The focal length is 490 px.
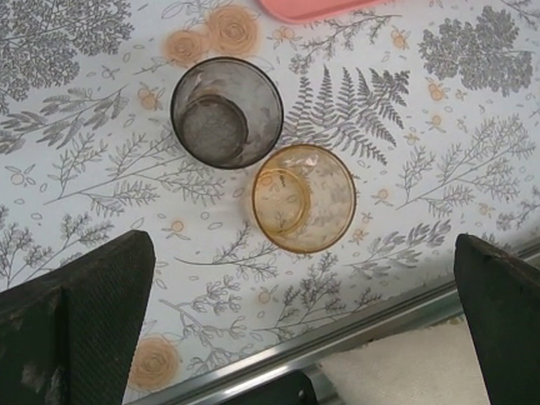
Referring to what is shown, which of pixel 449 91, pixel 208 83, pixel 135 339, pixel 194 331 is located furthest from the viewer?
pixel 449 91

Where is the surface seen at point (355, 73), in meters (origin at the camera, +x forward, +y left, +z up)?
(0.423, -0.076, 0.114)

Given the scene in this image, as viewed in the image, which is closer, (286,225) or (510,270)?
(510,270)

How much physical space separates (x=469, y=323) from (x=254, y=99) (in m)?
0.26

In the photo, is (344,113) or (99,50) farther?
(344,113)

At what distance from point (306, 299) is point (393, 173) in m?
0.13

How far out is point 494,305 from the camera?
0.392 feet

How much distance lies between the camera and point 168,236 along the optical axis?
1.246 feet

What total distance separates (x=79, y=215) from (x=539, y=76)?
1.470 ft

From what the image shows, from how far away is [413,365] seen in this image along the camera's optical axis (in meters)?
0.31

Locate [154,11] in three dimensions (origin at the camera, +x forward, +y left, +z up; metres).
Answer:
(0.380, 0.090, 0.149)

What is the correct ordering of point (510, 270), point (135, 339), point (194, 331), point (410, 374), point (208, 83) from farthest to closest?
point (194, 331) → point (208, 83) → point (410, 374) → point (135, 339) → point (510, 270)

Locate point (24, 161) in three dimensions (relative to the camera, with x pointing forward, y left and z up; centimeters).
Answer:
(35.5, 17.4, 2.9)

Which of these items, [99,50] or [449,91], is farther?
[449,91]

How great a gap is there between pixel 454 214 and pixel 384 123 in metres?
0.11

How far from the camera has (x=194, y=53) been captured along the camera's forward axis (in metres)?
0.39

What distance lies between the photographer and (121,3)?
1.227 ft

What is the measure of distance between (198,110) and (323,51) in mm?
121

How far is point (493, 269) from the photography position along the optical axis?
4.75 inches

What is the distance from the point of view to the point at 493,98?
460 millimetres

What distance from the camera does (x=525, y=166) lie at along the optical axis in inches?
18.38

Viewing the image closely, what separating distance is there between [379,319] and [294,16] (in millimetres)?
268

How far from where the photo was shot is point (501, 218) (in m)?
0.46
